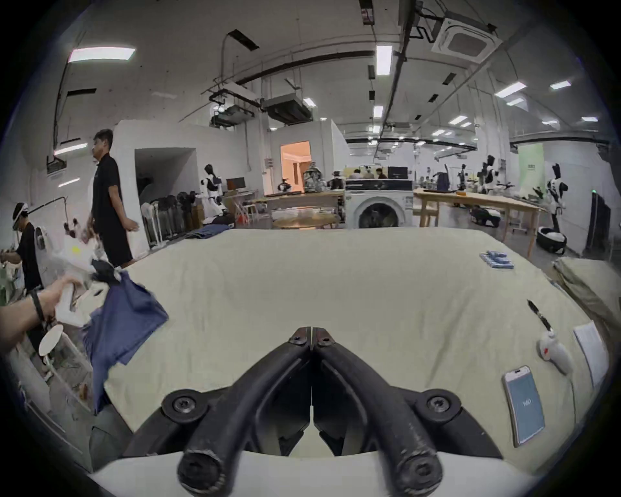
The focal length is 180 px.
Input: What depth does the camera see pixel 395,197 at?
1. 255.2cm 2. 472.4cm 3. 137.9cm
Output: 3
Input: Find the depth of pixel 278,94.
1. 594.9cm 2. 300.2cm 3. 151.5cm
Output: 1
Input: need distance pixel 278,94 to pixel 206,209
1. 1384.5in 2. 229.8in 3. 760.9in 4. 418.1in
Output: 2
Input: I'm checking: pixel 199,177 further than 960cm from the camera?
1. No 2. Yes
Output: 1
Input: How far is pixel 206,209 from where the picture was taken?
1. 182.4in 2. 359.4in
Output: 1
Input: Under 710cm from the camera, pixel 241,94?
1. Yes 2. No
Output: 1
